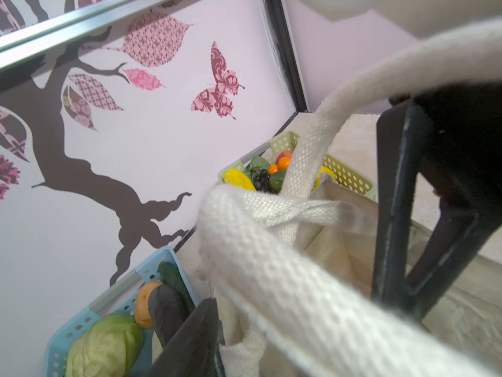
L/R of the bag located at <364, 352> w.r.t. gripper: right
